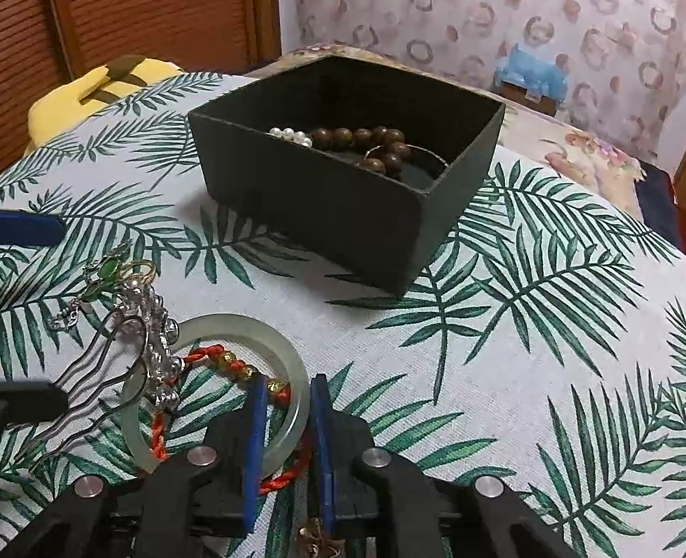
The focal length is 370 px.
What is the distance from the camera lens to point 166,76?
0.593 m

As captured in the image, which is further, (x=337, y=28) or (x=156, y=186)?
(x=337, y=28)

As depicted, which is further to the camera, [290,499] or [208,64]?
[208,64]

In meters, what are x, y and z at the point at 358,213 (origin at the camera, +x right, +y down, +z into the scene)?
(0.006, -0.025, 0.140)

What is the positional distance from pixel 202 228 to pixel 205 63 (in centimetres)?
111.2

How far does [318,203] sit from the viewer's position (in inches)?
5.91

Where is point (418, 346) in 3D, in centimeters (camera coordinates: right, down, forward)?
(3.1, 2.7, 14.6)

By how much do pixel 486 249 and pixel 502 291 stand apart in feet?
0.092

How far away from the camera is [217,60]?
103.4 centimetres

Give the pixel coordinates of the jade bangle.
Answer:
[291, 364]

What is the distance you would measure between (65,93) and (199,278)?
625mm

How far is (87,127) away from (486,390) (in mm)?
414

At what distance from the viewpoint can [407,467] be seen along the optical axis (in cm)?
7.6

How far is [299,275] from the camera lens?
167 millimetres

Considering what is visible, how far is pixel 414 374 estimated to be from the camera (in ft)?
0.452

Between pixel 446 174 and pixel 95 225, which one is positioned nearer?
pixel 446 174

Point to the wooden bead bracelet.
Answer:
(365,140)

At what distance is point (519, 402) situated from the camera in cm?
13.1

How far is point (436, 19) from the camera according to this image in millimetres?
1571
